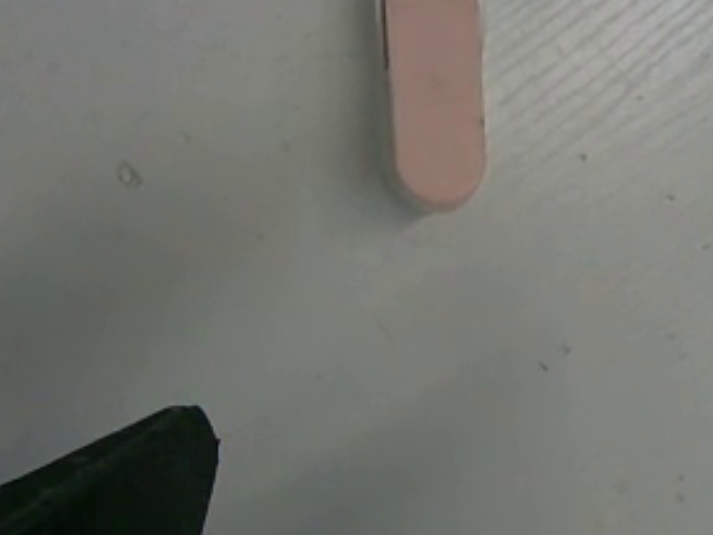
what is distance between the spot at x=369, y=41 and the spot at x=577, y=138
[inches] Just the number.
2.4
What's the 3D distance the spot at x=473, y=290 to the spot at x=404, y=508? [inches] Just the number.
2.6
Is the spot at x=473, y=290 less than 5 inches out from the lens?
no
